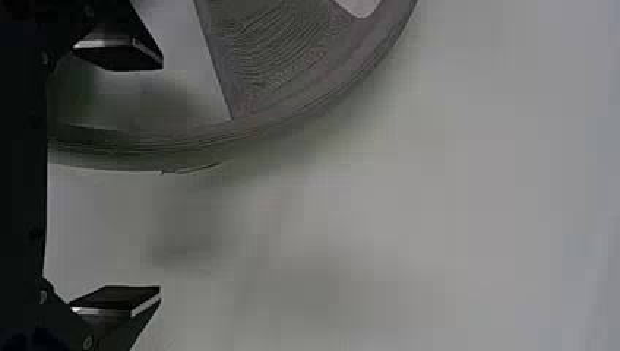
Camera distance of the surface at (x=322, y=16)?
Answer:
About 174 mm.
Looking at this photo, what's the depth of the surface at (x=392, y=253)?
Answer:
About 210 mm.
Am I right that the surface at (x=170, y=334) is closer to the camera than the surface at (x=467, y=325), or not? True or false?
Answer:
True.
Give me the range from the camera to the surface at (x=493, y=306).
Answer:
About 235 mm.
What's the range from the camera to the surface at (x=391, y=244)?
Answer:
About 210 mm.
